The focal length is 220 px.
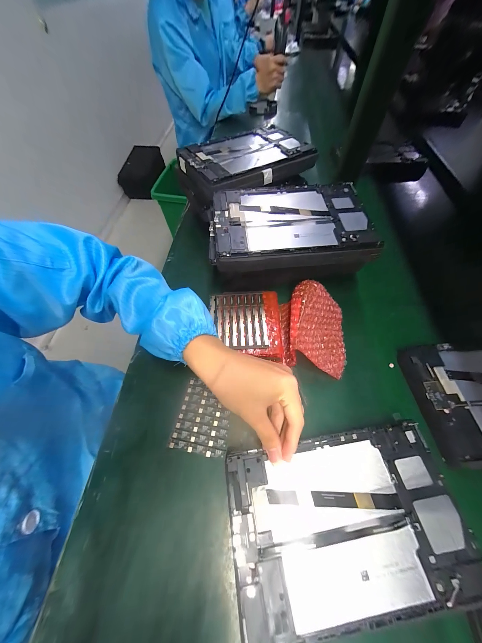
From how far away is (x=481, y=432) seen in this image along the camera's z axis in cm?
28.0

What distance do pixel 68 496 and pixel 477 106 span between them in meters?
1.87

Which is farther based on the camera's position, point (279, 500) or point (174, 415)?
point (174, 415)

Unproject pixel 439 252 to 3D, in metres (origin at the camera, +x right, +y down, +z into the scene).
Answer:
(0.966, -0.336, 1.060)

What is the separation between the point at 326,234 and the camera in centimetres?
32.6

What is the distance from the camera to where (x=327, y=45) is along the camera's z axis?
1739 millimetres

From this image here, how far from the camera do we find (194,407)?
31.3 cm

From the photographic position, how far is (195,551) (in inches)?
9.64

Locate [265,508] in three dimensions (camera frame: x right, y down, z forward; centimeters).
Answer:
(2.7, 20.4, 23.9)

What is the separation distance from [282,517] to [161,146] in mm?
2444

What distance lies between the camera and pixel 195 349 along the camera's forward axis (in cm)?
25.0

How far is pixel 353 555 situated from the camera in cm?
21.5

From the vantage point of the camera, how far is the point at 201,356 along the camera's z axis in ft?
0.81

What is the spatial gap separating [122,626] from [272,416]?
25.3 centimetres

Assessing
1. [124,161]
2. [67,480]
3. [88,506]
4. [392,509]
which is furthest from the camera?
[124,161]

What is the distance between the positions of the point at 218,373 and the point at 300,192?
33.7cm

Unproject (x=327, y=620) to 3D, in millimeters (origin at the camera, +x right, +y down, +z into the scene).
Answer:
(79, 270, 197)

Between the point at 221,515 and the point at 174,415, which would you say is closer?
the point at 221,515

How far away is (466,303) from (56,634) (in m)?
1.60

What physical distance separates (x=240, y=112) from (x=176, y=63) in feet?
1.05

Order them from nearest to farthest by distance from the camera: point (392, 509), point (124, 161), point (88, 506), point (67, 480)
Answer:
point (392, 509)
point (88, 506)
point (67, 480)
point (124, 161)

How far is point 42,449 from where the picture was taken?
0.27 metres

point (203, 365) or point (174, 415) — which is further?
point (174, 415)
